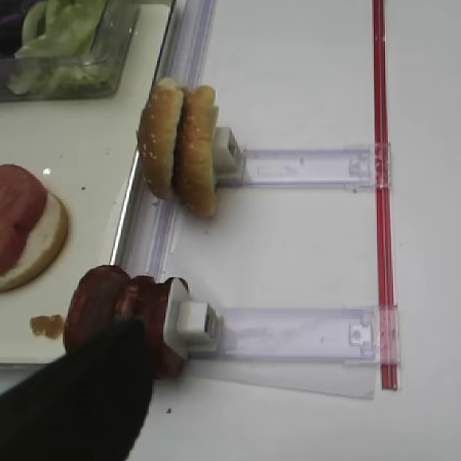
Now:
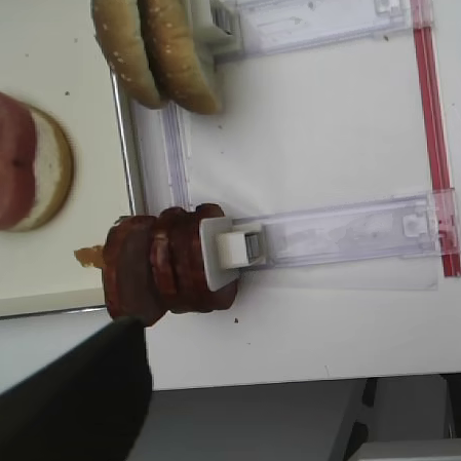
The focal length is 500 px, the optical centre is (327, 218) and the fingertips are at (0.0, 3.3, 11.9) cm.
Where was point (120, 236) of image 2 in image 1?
[99, 274]
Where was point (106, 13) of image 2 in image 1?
[156, 108]
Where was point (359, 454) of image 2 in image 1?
out of view
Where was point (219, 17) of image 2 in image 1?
[231, 150]
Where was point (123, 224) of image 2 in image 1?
[103, 269]
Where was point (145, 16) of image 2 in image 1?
[183, 119]
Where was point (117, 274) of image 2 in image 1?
[85, 300]
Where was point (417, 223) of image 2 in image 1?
[362, 333]
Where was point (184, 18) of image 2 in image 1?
[210, 130]
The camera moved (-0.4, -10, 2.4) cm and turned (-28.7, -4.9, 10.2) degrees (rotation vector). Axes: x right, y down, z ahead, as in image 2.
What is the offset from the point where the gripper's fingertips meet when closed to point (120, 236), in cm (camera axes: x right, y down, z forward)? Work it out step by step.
In image 1: (99, 274)
Lens distortion: small
With the camera's turn undone = (99, 274) rotated by (28.7, 4.9, -10.2) degrees = (130, 55)
Disparity in y = 55 - 236 = -181 px
Pixels from centre = 55 - 218 = -163 px
Depth = (focal length × move down - pixels from centre × move ahead) / disparity = (500 × (-10) - (-163) × 2.4) / (-181) = (-5000 - (-391.2)) / (-181) = -4608.8 / (-181) = 25.5 cm
Right of the camera = (x - centre x) × depth / focal length = (120 - 327) × 25.5 / 500 = -10.6 cm
Down from the camera = (y - centre y) × depth / focal length = (236 - 218) × 25.5 / 500 = 0.9 cm
From the fingertips = (right, down, depth) - fingertips = (-10.6, 0.9, 25.5) - (0.0, 3.3, 11.9) = (-10.6, -2.4, 13.6) cm
Would closing now pinch that exact spot? no
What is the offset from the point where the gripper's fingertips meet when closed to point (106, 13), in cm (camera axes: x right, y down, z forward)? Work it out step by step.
In image 1: (156, 108)
Lens distortion: small
With the camera's turn undone = (156, 108) rotated by (28.7, 4.9, -10.2) degrees = (118, -165)
Disparity in y = -165 - 13 = -178 px
Pixels from centre = -165 - 218 = -383 px
Depth = (focal length × move down - pixels from centre × move ahead) / disparity = (500 × (-10) - (-383) × 2.4) / (-178) = (-5000 - (-919.2)) / (-178) = -4080.8 / (-178) = 22.9 cm
Right of the camera ≈ -10.0 cm
Down from the camera ≈ -9.3 cm
From the fingertips = (right, down, depth) - fingertips = (-10.0, -9.3, 22.9) - (0.0, 3.3, 11.9) = (-10.0, -12.6, 11.0) cm
Would closing now pinch that exact spot? no
